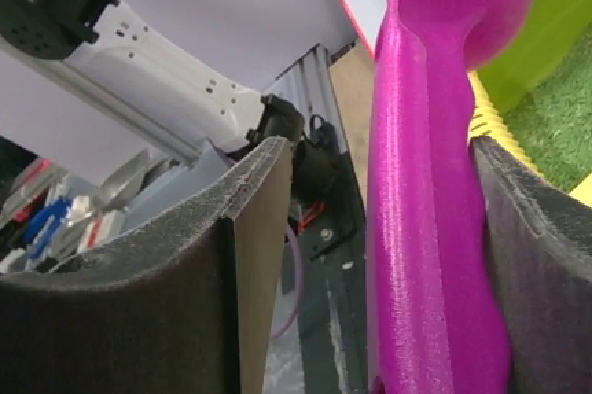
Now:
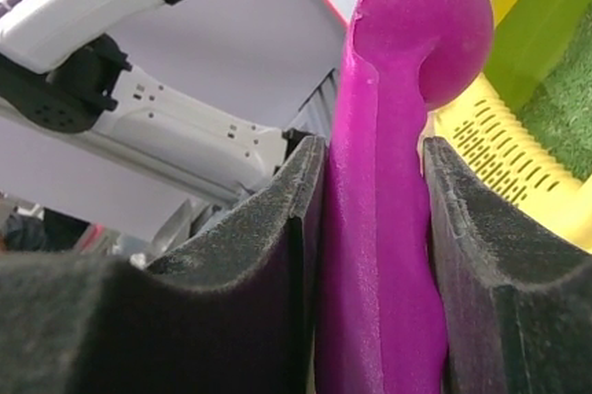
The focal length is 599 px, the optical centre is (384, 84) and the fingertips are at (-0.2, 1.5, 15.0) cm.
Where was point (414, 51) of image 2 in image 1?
[459, 24]
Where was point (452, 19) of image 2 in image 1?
out of view
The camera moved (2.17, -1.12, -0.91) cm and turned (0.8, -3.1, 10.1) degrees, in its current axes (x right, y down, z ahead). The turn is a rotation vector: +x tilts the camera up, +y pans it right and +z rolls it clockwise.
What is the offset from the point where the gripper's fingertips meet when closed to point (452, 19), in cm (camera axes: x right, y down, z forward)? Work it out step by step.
In image 1: out of view, so can't triangulate
Depth by eye: about 17.1 cm
Right of the camera = (x - centre x) * depth / focal length = (452 - 384) * 17.1 / 599 = 1.9 cm
Down from the camera = (y - centre y) * depth / focal length = (19 - 84) * 17.1 / 599 = -1.9 cm
Offset = (right, down, depth) - fingertips = (1.9, -1.9, 17.1) - (-0.2, 1.5, 15.0) = (2.1, -3.4, 2.1) cm
Between the fingers? no
